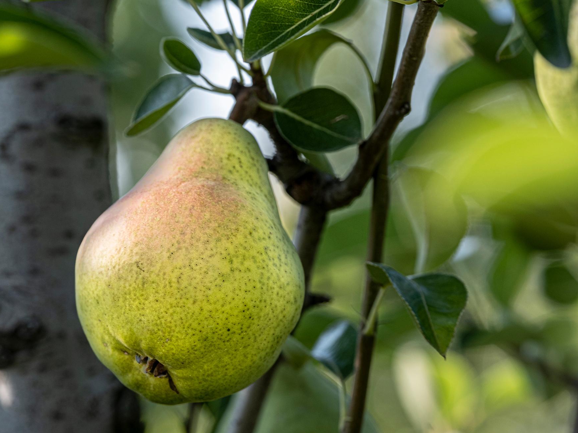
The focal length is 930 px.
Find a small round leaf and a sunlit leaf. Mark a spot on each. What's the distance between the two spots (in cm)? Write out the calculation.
Small round leaf: at (319, 121), depth ≈ 32.1 cm
Sunlit leaf: at (302, 61), depth ≈ 35.8 cm
Difference in the image plane ≈ 2.8 cm
Depth difference = 35.8 - 32.1 = 3.7 cm
Distance = √(difference in the image plane² + depth difference²) = √(2.8² + 3.7²) = 4.6 cm
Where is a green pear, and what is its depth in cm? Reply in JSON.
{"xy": [192, 272], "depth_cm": 27.0}
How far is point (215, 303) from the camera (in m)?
0.271
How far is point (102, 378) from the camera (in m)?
0.421
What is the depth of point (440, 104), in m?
0.445
